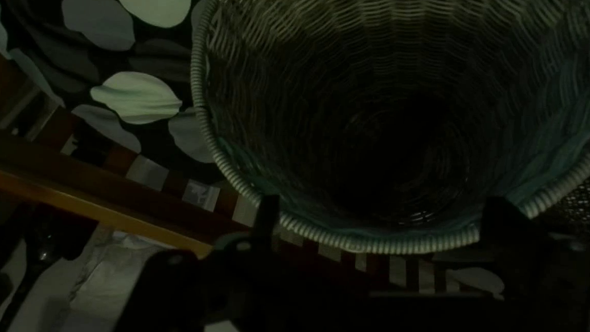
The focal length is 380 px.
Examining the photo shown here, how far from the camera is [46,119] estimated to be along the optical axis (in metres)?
0.629

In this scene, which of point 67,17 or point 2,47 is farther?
point 2,47

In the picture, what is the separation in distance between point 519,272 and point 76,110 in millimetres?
623

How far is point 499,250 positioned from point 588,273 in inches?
1.88

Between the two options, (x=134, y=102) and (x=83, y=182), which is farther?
(x=83, y=182)

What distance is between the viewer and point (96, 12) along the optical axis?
1.467ft

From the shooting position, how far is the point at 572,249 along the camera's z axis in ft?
0.362

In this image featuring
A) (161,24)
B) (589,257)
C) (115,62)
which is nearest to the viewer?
(589,257)

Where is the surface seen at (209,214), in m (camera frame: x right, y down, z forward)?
(-0.152, 0.086, 0.678)

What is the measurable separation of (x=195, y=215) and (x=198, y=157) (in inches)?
5.90

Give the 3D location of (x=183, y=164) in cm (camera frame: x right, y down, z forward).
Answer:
(-17.0, -0.2, 58.3)

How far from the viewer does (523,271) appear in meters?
0.127

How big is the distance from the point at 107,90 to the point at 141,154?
130mm

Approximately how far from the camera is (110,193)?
0.611m

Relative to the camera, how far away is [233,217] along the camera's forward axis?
0.700 m

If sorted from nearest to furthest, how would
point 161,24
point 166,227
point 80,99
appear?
1. point 161,24
2. point 80,99
3. point 166,227

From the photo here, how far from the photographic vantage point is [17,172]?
56.4 centimetres

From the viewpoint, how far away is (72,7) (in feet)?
1.491

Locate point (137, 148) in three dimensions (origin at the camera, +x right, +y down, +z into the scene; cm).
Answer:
(-24.9, -2.8, 60.4)

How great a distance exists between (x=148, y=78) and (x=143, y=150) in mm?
144

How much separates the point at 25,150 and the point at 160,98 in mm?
242

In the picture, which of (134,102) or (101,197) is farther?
(101,197)

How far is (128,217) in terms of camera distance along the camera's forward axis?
0.609 meters
